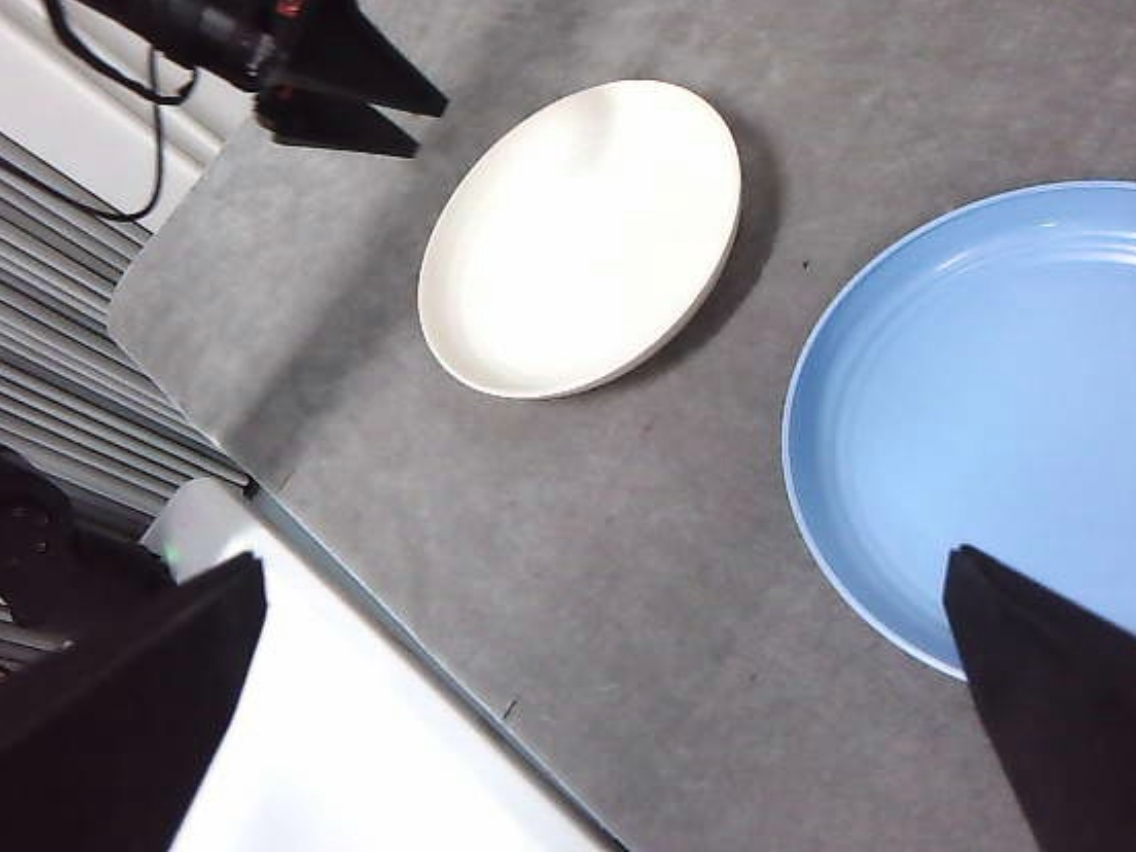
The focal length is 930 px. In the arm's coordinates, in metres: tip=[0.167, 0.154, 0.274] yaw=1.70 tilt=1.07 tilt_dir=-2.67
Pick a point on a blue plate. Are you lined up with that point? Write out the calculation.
Blue plate: at (1042, 410)
Where the gripper would land if lowered vertically: (1006, 834)
Error right in the image ≈ 0.047 m
Error up in the image ≈ 0.140 m
Image right, in the arm's axes = (cos(yaw), sin(yaw)) = (cos(1.70), sin(1.70)) = (-0.129, 0.992)
Image up, in the arm's axes = (-sin(yaw), cos(yaw)) = (-0.992, -0.129)
Move = error right · image right + error up · image up = 0.047 · (-0.129, 0.992) + 0.140 · (-0.992, -0.129) = (-0.145, 0.029) m
New position = tip + move = (0.167, 0.154) + (-0.145, 0.029) = (0.022, 0.183) m
Length of the move = √((-0.145)² + 0.029²) = 0.148 m
Lined up (within 0.02 m)? 0.148 ≥ 0.02, so no
